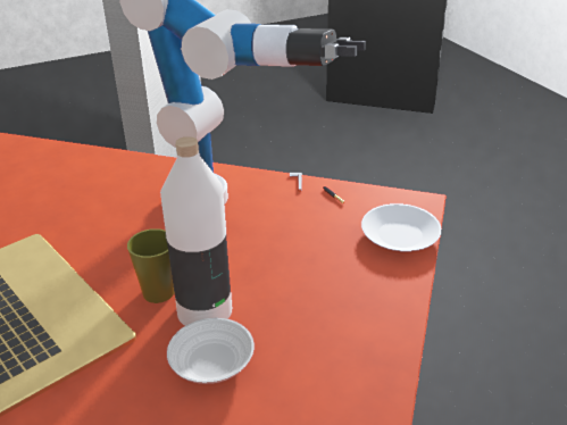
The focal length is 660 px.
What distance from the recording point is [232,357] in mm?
992

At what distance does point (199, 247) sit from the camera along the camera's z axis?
0.953 meters

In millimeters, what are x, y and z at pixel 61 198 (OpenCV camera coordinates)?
(-450, -29, 1360)

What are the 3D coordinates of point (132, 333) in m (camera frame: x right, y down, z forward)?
(-0.231, 0.185, 1.026)

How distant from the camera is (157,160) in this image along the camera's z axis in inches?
58.20

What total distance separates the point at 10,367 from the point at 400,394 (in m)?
0.560

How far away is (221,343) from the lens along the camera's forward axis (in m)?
1.015

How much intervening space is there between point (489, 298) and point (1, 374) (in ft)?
5.875

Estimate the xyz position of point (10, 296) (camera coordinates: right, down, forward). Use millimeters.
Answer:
(-445, 136, 1102)

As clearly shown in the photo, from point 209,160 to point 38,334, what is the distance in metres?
0.443

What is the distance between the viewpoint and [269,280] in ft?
3.738

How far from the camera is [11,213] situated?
4.328 ft

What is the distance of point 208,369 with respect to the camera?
3.193 ft

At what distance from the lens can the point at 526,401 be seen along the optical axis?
1.972m

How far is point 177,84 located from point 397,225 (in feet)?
1.589

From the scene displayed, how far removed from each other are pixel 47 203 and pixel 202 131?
14.84 inches

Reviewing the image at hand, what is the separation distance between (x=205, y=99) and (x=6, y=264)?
1.484ft

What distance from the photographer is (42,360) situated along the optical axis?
0.984m
